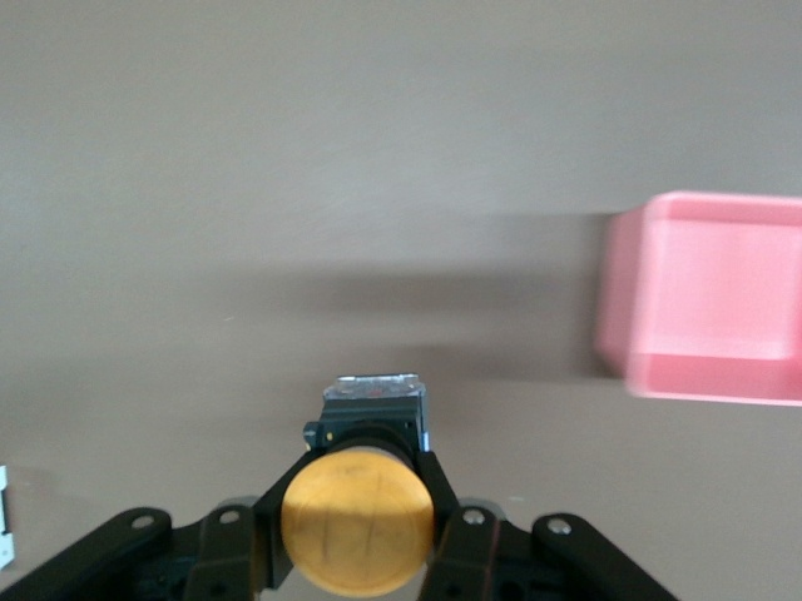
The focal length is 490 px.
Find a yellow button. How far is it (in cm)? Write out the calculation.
Position in the image: (357, 510)
Edge pixels: (282, 523), (432, 523)
Apparent size = 432 - 282 = 150 px
True size ≈ 3.7 cm
Distance from the camera = focal length * true size / apparent size = 490 * 3.7 / 150 = 12.1 cm
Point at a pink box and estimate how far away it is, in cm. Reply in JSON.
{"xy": [699, 303], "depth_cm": 32.0}
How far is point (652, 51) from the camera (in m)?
0.301
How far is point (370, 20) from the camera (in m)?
0.301
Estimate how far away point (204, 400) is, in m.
0.336
